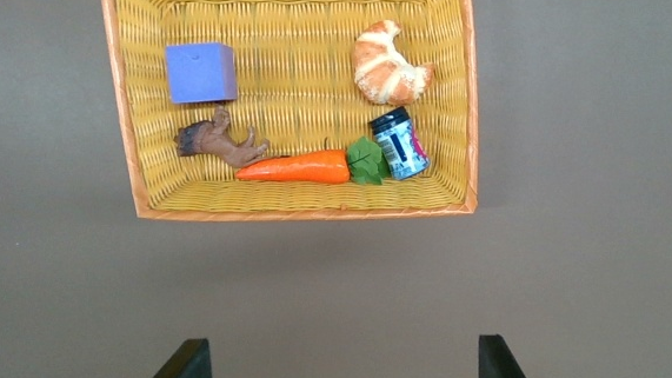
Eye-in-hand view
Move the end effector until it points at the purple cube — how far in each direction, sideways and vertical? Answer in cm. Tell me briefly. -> Needs 17.8 cm to the left and 13.9 cm up to point at the purple cube.
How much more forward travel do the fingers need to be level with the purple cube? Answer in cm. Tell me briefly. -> About 35.1 cm along the axis.
